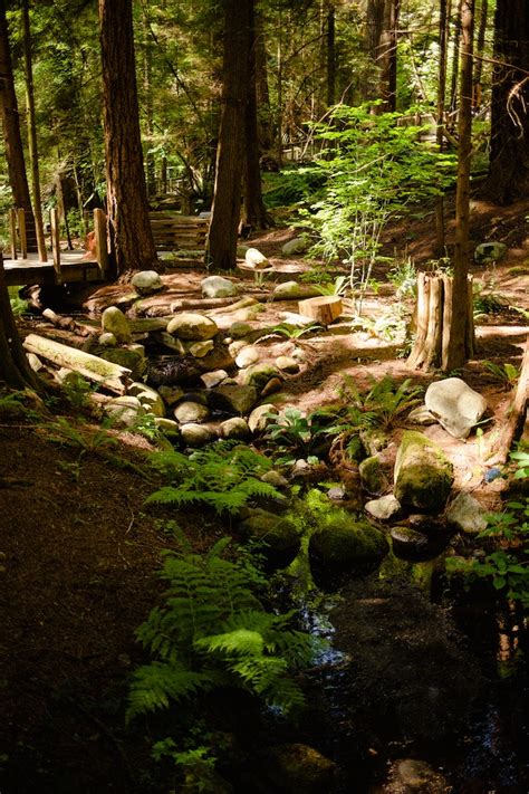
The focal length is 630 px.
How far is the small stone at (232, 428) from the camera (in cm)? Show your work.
Opposite edges: (219, 428), (249, 428)
Physical span ≈ 38.1 cm
Span in pixels = 249 - 219 = 30 px
Depth = focal length * physical span / span in pixels = 630 * 38.1 / 30 = 800.1 cm
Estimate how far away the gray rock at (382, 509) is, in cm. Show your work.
Opposite edges: (367, 513), (399, 502)
Physical span ≈ 33.1 cm
Span in pixels = sqrt((399 - 367)^2 + (513 - 502)^2) = 34 px
Depth = focal length * physical span / span in pixels = 630 * 33.1 / 34 = 613.3 cm
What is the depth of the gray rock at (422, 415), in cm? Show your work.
Opposite edges: (408, 419), (437, 419)
Physical span ≈ 32.9 cm
Span in pixels = 437 - 408 = 29 px
Depth = focal length * physical span / span in pixels = 630 * 32.9 / 29 = 714.7 cm
